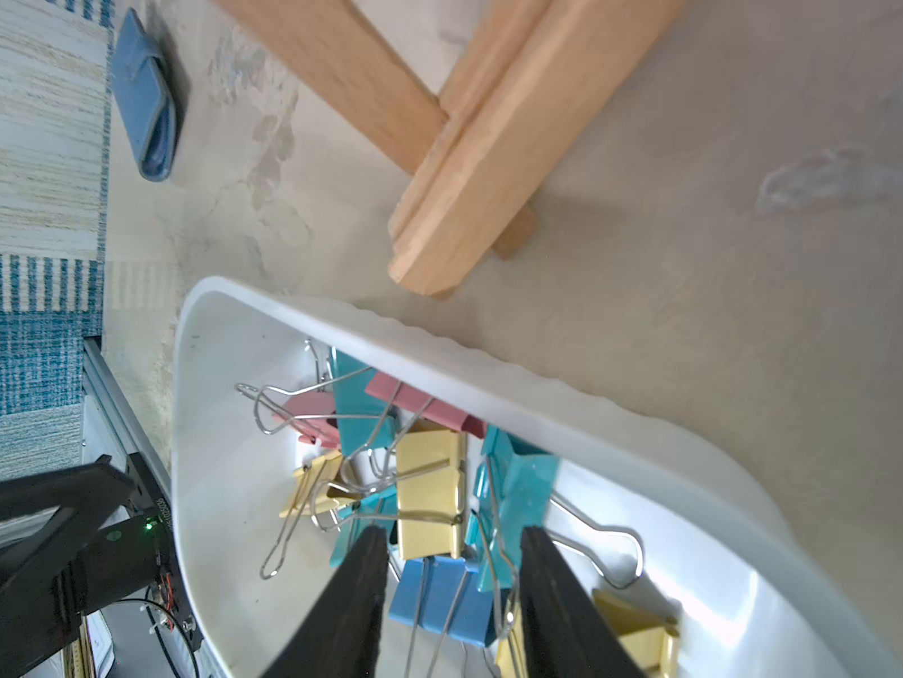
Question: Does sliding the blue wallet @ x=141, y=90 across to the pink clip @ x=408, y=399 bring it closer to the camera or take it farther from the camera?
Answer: closer

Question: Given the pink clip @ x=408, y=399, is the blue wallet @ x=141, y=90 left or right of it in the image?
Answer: left

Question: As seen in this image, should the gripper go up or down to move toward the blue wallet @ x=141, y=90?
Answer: up

